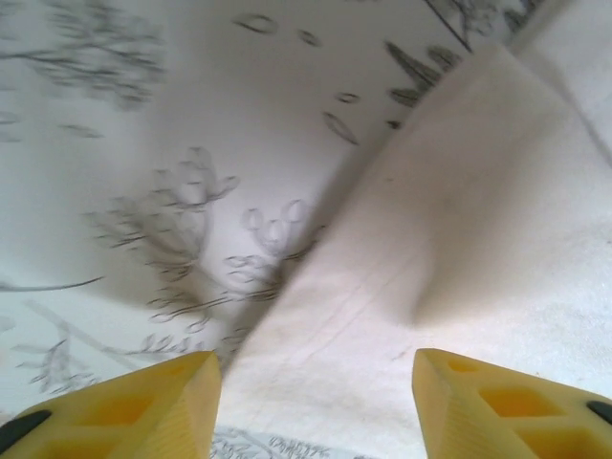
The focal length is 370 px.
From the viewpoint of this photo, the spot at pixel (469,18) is 2.5 inches away.
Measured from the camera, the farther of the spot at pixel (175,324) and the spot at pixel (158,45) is the spot at pixel (175,324).
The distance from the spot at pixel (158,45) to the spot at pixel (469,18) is 2.1 inches.
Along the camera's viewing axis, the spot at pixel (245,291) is 3.8 inches out.
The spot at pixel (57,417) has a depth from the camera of 2.5 inches.
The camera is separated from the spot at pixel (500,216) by 3.5 inches.
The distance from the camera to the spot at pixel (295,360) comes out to 4.3 inches.
